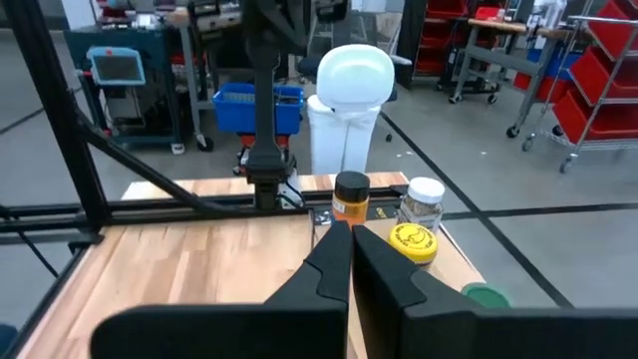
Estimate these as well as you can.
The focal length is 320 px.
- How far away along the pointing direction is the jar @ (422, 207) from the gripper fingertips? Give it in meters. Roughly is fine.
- The jar @ (422, 207) is 0.28 meters ahead.
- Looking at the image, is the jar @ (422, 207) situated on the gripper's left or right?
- Looks like right.
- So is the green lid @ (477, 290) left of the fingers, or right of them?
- Right, judging by the image.
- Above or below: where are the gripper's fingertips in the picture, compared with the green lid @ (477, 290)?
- The gripper's fingertips appear above the green lid @ (477, 290) in the picture.
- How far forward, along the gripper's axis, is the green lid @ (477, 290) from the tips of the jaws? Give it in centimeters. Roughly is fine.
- 13 centimeters more.
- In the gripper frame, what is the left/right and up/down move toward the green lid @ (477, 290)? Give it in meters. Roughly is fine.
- Move the gripper 0.12 meters to the right and 0.13 meters down.
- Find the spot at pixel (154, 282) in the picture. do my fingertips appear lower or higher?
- In the picture, the fingertips appear higher than the spot at pixel (154, 282).
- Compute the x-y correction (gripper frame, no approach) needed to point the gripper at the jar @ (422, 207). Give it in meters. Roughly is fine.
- To center the jar @ (422, 207) on the tool axis, the gripper moves 0.12 meters to the right and 0.12 meters down.
